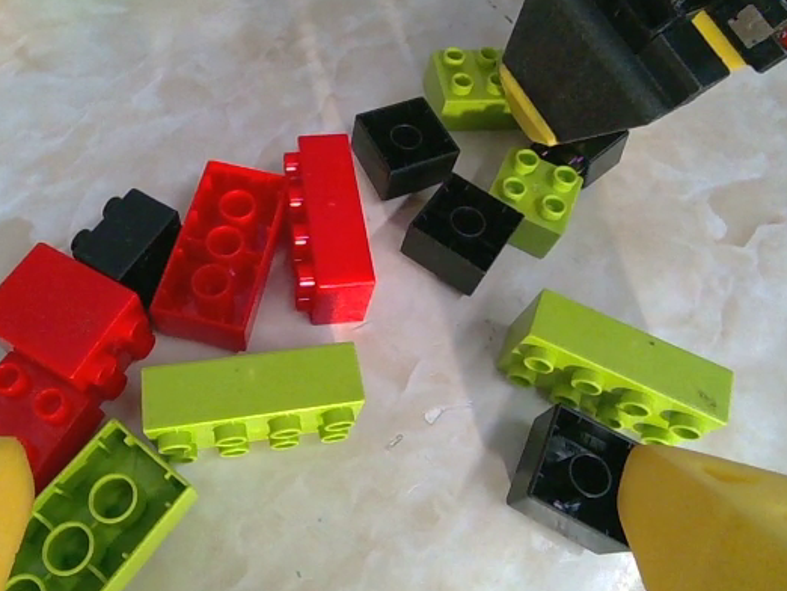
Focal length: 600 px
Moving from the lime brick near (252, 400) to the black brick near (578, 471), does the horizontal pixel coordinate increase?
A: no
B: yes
B
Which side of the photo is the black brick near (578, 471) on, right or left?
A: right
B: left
A
